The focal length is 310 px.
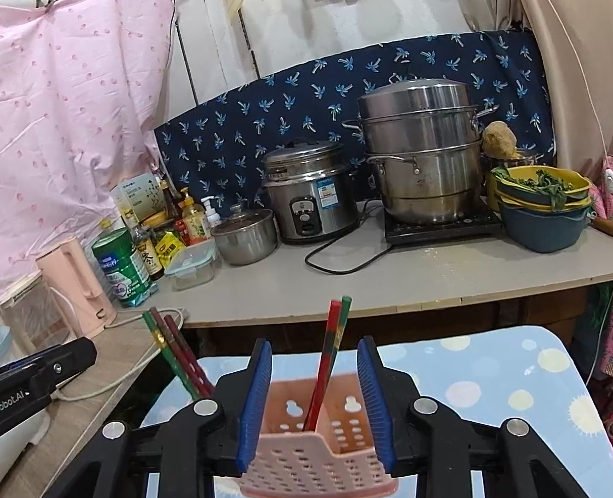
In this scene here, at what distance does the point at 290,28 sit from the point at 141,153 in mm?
737

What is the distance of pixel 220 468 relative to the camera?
0.061m

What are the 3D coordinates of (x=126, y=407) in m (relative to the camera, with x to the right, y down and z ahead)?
(-0.414, 0.351, 0.561)

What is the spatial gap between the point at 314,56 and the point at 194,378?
1.101 metres

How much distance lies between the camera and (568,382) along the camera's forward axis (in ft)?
0.911

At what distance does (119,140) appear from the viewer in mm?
943

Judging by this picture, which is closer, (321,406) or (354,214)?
(321,406)

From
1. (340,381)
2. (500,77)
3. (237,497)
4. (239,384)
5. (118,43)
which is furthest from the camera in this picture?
(118,43)

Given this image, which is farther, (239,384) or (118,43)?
(118,43)

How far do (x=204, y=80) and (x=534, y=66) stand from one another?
1207 millimetres

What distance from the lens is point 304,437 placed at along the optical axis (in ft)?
0.673

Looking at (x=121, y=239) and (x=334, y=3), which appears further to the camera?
(x=334, y=3)

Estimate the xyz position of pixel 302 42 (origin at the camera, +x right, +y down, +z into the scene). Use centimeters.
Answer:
(-2.0, -76.1, 97.1)

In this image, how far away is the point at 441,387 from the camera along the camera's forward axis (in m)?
0.365

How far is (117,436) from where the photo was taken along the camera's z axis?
5.8 centimetres

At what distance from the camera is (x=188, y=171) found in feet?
3.894

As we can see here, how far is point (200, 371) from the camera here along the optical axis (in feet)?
0.930

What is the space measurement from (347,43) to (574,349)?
1.245 meters

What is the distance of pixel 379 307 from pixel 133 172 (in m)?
1.045

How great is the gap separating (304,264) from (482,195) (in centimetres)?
51.8

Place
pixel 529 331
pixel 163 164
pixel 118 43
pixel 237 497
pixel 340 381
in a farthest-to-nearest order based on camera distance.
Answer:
pixel 163 164 > pixel 118 43 > pixel 529 331 > pixel 237 497 > pixel 340 381

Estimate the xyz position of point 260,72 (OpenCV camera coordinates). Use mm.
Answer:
(-177, -670, 1048)

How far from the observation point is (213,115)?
1049 mm
